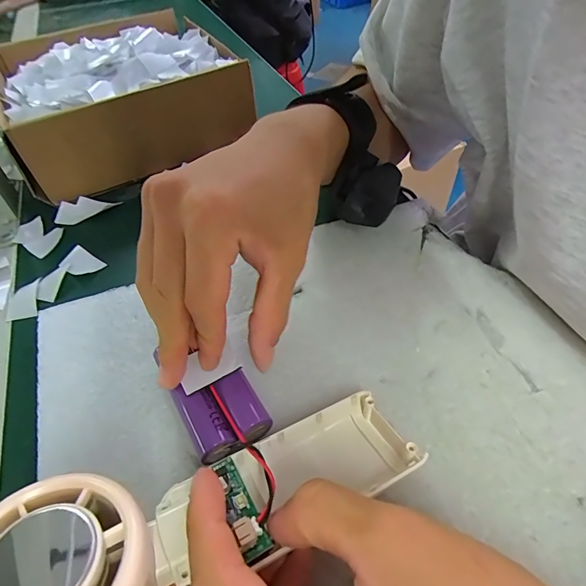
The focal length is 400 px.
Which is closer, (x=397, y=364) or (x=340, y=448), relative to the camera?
(x=340, y=448)

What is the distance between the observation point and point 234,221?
0.518 ft

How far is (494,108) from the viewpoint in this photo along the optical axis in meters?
0.225

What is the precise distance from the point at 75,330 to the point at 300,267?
144mm

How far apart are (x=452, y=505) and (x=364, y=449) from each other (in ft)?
0.137

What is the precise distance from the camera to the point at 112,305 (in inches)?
9.81

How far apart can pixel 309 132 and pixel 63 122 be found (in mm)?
198

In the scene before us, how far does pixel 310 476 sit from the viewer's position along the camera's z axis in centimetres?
17.8

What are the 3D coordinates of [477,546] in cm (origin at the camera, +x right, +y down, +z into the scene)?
(5.2, 7.1, 11.5)

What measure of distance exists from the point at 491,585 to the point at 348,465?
81 mm

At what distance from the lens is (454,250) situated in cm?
27.0

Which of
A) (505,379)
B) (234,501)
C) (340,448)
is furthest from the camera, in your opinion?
(505,379)

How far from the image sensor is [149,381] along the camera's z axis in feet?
0.711

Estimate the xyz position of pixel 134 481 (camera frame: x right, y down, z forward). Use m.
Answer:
(-0.072, 0.085, 0.182)

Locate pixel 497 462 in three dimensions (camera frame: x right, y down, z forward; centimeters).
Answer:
(9.1, 7.5, 18.3)

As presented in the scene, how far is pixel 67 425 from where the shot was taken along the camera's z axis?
0.199 meters

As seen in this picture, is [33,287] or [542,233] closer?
[542,233]

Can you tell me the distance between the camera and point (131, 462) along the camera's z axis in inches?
7.39

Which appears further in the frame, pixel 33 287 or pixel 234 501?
pixel 33 287

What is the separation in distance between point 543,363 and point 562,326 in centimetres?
2.9

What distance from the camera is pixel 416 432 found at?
0.195 m

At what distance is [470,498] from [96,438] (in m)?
0.173

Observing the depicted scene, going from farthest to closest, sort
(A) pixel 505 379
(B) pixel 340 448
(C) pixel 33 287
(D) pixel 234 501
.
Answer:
(C) pixel 33 287 > (A) pixel 505 379 > (B) pixel 340 448 > (D) pixel 234 501
